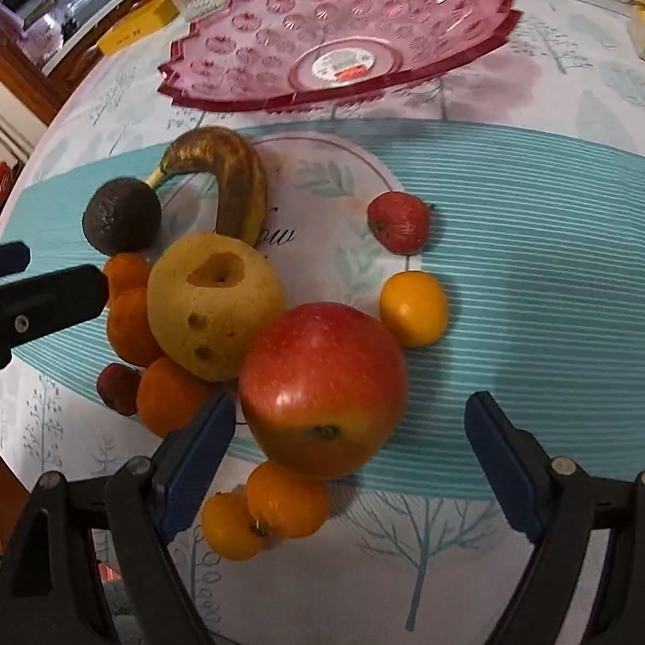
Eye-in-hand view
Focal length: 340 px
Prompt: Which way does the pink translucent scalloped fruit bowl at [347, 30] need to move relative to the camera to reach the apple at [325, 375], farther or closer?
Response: closer

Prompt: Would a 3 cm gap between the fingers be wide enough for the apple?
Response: no

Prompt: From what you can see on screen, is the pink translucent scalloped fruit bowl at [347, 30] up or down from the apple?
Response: up

